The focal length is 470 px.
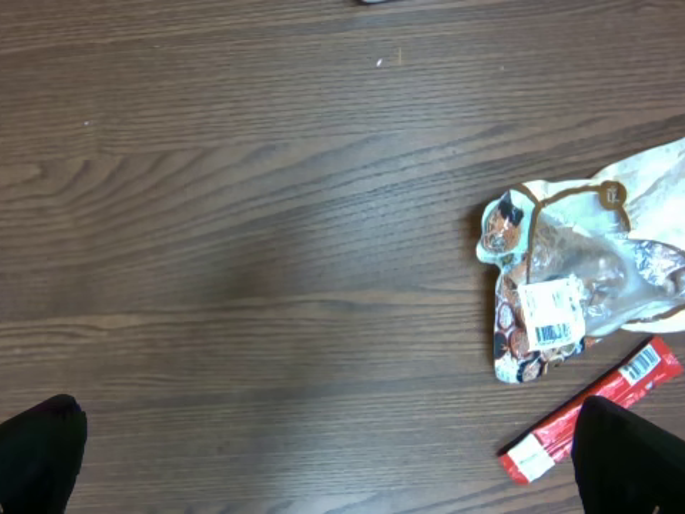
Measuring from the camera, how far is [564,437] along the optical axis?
369mm

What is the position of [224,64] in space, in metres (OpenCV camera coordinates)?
(-0.092, -0.150, 0.358)

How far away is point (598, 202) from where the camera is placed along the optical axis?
35.8 centimetres

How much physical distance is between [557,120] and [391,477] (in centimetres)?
31.3

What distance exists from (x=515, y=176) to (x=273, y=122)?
0.640 feet

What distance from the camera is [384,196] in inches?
14.41

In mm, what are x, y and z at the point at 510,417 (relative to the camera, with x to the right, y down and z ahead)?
(134, 129, 376)

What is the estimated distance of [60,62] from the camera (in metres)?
0.352

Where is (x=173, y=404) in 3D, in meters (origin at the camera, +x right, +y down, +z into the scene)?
(-0.135, 0.118, 0.363)

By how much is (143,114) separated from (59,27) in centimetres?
9.5

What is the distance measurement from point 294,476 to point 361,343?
0.120 meters

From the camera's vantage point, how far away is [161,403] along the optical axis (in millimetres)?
362

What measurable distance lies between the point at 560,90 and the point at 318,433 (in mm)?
331

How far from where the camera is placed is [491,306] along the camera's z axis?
37.2cm

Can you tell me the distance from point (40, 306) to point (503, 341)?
0.361 m

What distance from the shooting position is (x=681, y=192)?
0.344 m

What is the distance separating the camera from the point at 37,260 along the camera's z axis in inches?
13.95

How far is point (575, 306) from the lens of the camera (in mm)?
347
